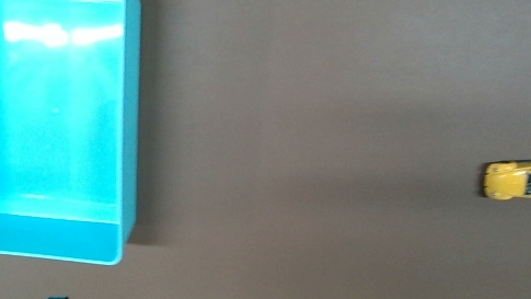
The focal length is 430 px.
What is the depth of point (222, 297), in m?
0.607
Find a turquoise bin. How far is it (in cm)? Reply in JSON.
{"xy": [20, 53], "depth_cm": 54.4}
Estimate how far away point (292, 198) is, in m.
0.567
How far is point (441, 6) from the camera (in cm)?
50.2
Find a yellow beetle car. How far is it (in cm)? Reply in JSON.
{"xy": [521, 179], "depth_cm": 51.5}
